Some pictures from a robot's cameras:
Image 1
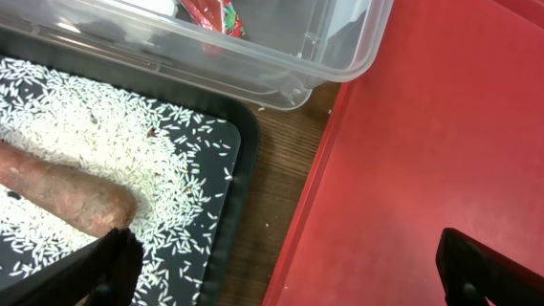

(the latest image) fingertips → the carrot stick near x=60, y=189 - 16.2 cm
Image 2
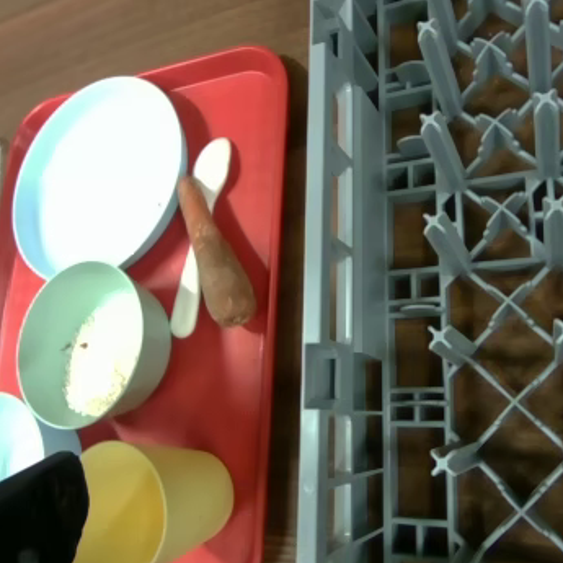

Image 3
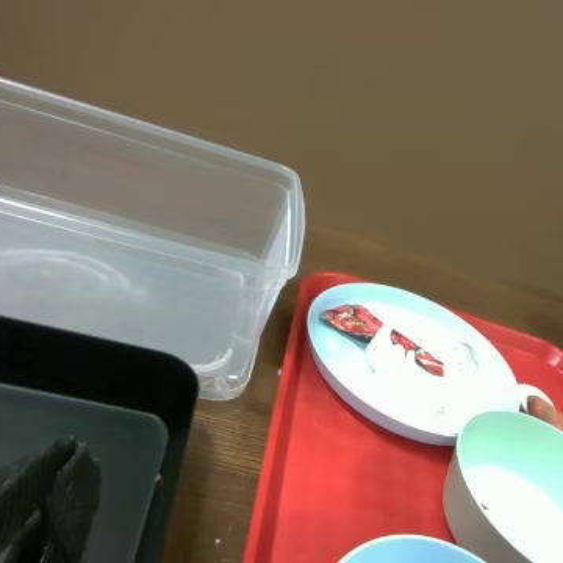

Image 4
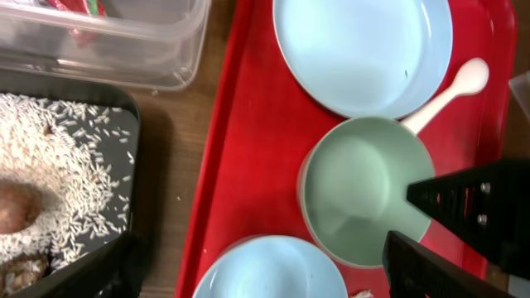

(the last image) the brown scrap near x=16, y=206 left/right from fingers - left 15.9 cm
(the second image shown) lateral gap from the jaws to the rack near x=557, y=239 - right 10.6 cm
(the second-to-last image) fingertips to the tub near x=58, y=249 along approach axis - 18.1 cm
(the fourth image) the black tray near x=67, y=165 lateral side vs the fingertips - left
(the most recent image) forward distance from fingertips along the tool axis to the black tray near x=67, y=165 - 10.7 cm
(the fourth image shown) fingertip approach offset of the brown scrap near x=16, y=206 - 6.6 cm
